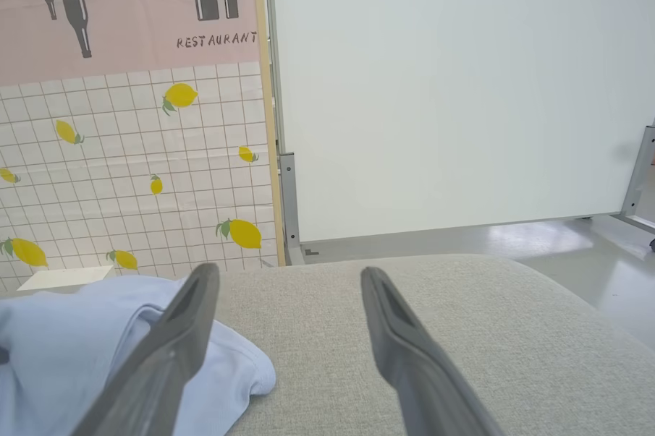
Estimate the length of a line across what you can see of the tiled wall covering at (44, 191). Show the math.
Real span ≈ 48.0 cm
Opposite edges: (35, 82), (51, 268)
Apparent span = sqrt((51 - 35)^2 + (268 - 82)^2) = 187 px
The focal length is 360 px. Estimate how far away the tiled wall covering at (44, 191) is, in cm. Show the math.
Depth = focal length * real span / apparent span = 360 * 48.0 / 187 = 92.4 cm
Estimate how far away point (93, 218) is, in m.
0.931
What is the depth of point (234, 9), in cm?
75.3
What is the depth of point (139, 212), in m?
0.929
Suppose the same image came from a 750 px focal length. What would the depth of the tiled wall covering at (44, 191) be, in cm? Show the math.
Depth = focal length * real span / apparent span = 750 * 48.0 / 187 = 192.5 cm
